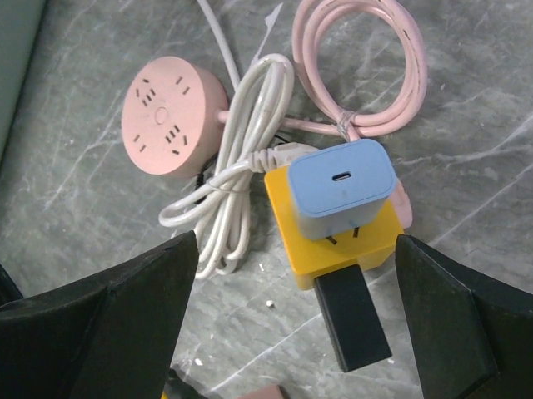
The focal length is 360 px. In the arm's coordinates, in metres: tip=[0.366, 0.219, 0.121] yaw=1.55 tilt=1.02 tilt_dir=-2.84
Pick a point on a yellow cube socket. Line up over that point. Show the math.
Yellow cube socket: pixel (361, 247)
Going straight down, the gripper lands at: (325, 240)
Error right in the picture ≈ 0.014 m
Error up in the picture ≈ -0.004 m
Picture right, in the arm's axes = (cos(yaw), sin(yaw)) = (cos(1.55), sin(1.55)) = (0.021, 1.000)
Picture up, in the arm's axes = (-sin(yaw), cos(yaw)) = (-1.000, 0.021)
Move = error right × picture right + error up × picture up = 0.014 × (0.021, 1.000) + (-0.004) × (-1.000, 0.021) = (0.004, 0.014) m
New position = tip + move = (0.366, 0.219) + (0.004, 0.014) = (0.370, 0.233) m
Length of the move = √(0.004² + 0.014²) = 0.015 m
Lined up before moving (within 0.02 m)? 0.015 < 0.02, so yes
